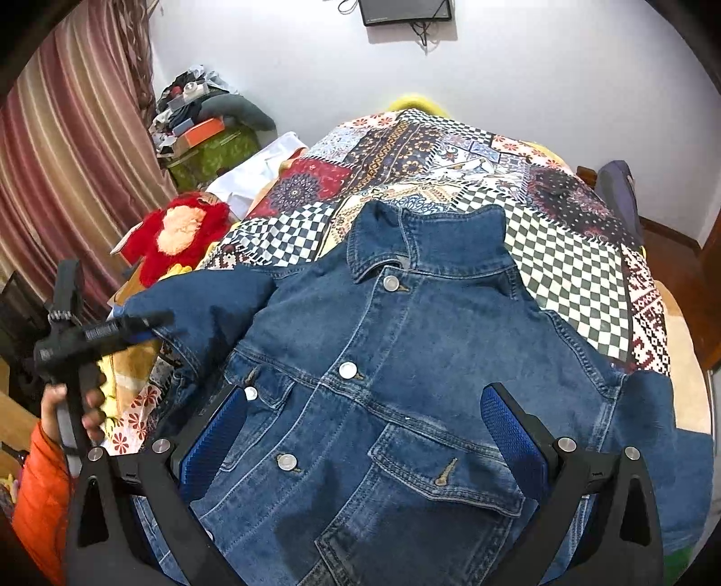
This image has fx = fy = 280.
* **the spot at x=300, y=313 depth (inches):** 12
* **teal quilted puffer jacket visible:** false
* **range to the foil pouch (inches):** not in view
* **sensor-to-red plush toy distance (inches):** 21
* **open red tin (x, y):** not in the image
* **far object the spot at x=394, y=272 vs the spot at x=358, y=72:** spot at x=358, y=72
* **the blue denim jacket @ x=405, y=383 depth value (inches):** 9
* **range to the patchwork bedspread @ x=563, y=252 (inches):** 12
